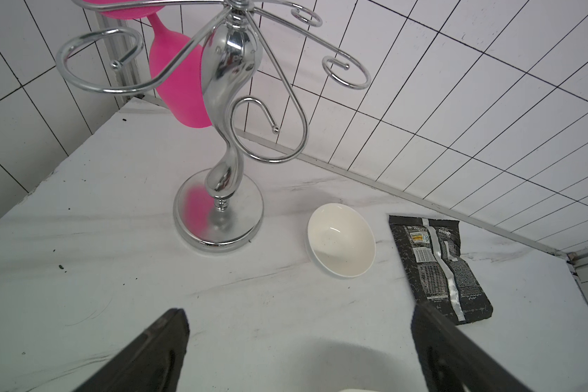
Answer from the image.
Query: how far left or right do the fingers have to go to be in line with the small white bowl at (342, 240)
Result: 8.7 cm right.
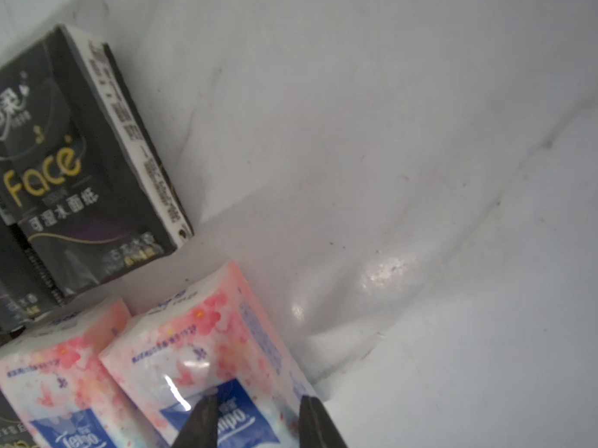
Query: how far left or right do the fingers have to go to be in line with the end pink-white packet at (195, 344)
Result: 2.0 cm left.
